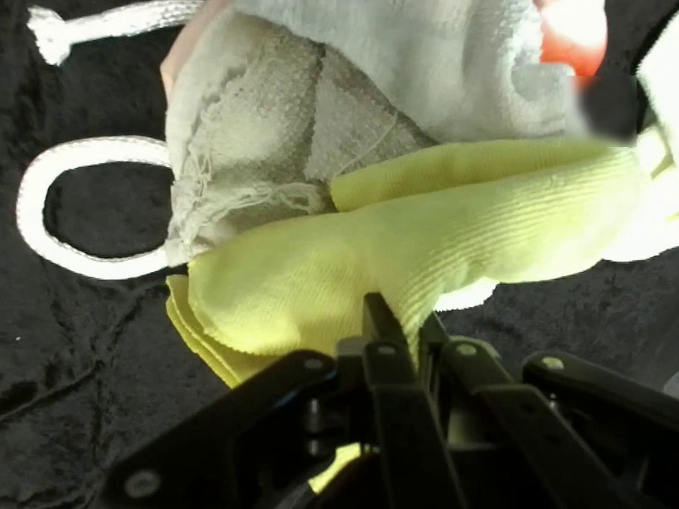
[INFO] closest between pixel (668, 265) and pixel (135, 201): pixel (135, 201)
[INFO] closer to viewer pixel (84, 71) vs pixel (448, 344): pixel (448, 344)
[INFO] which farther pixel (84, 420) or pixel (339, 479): pixel (84, 420)
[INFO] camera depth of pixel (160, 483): 8 cm
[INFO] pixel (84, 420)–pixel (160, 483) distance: 37 cm
